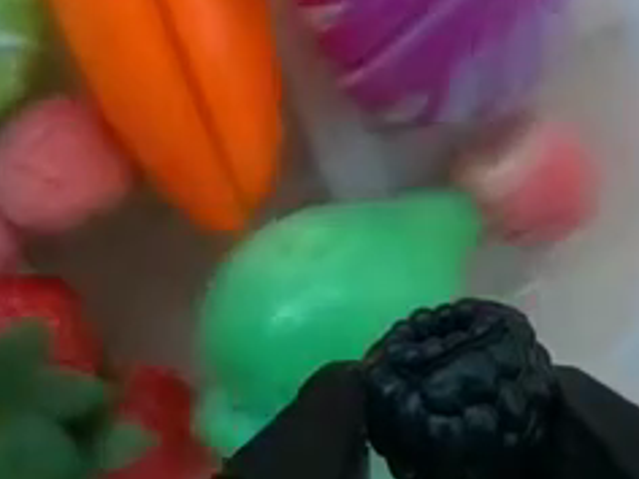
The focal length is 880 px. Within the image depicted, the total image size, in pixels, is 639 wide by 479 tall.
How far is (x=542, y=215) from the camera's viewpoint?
179 mm

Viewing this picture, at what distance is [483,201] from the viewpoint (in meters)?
0.177

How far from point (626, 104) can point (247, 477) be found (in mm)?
161

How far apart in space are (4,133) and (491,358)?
0.106 metres

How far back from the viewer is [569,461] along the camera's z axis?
0.283ft

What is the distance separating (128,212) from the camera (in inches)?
7.66

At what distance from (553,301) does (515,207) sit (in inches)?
1.58

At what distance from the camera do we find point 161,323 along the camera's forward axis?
0.646ft

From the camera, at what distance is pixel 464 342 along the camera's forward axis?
3.78 inches

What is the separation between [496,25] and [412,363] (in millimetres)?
83

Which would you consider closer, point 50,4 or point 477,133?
point 50,4

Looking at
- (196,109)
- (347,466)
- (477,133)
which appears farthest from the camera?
(477,133)

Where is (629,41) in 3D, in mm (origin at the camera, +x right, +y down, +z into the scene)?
(73, -47, 203)

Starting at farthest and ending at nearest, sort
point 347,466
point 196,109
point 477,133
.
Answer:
point 477,133, point 196,109, point 347,466

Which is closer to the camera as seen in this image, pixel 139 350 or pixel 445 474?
pixel 445 474

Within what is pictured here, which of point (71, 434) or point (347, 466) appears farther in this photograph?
point (71, 434)

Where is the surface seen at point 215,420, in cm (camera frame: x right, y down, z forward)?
(-1.9, 3.4, 16.5)

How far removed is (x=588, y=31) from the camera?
202mm

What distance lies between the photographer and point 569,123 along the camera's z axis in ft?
0.668

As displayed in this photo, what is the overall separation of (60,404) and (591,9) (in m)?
0.144

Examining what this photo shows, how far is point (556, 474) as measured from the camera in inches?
3.54

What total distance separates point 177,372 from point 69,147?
61 mm

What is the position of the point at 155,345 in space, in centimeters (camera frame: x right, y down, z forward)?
(-3.6, 2.4, 19.7)
